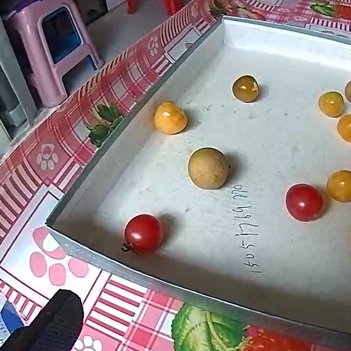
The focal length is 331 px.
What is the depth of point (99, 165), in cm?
20.1
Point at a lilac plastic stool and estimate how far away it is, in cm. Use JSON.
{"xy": [51, 39], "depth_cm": 122.6}
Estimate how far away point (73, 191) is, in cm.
18.3
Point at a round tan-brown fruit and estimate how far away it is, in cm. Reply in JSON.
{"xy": [209, 168], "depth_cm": 19.8}
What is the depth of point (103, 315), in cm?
17.0
